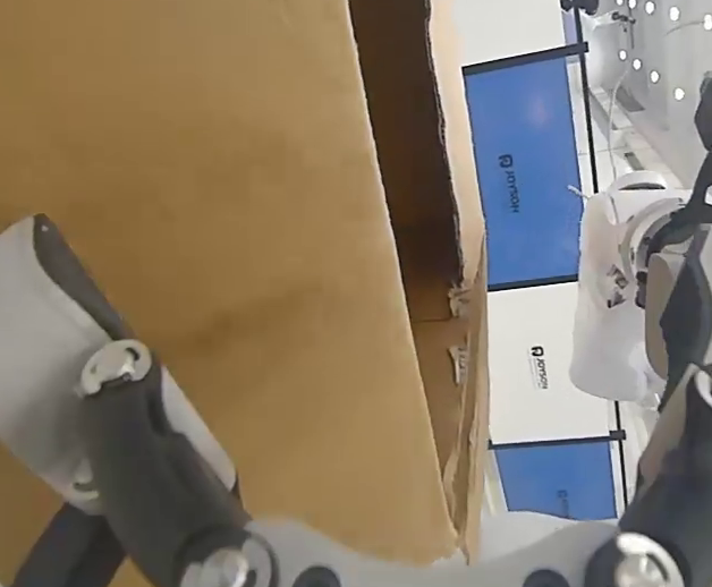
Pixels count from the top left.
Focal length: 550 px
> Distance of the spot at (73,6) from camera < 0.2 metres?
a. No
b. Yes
b. Yes
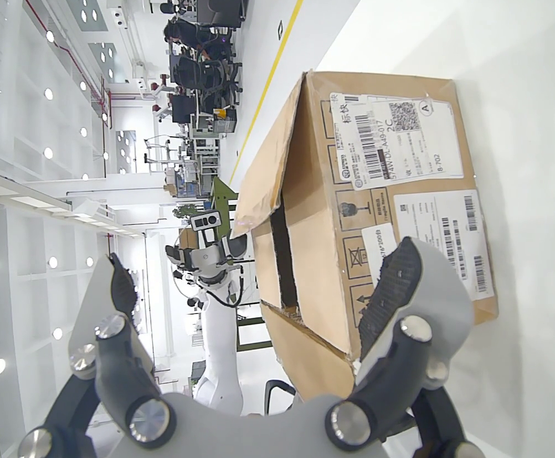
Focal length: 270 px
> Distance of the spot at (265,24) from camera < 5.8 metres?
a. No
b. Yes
b. Yes
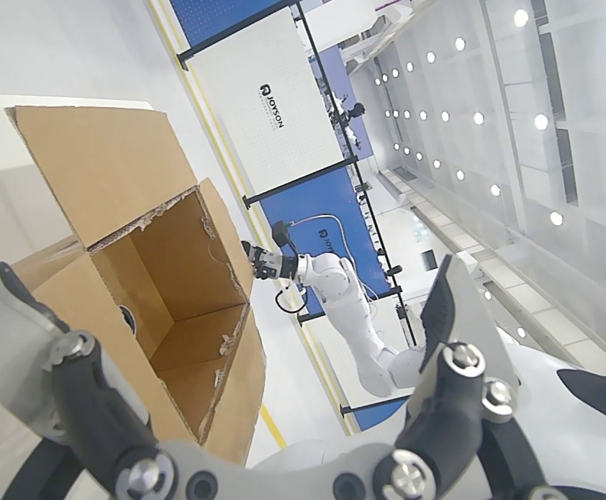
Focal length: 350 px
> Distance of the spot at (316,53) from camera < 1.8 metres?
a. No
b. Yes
a. No
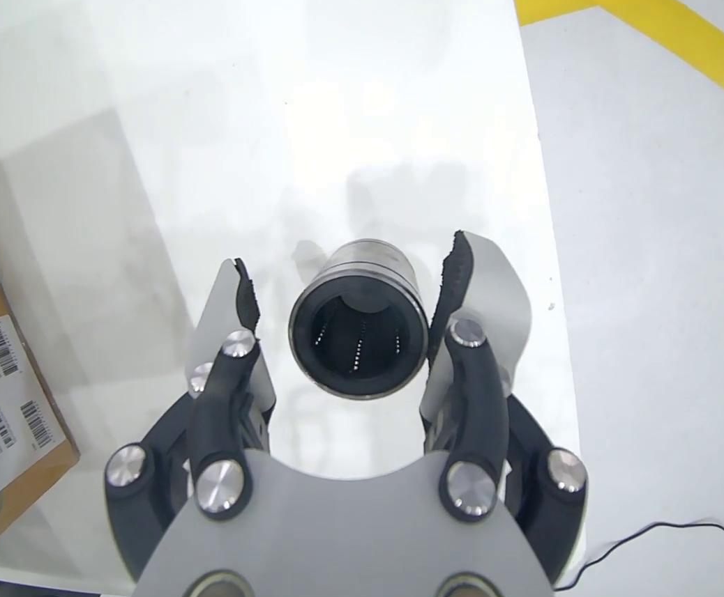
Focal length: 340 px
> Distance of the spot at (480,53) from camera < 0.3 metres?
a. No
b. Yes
b. Yes
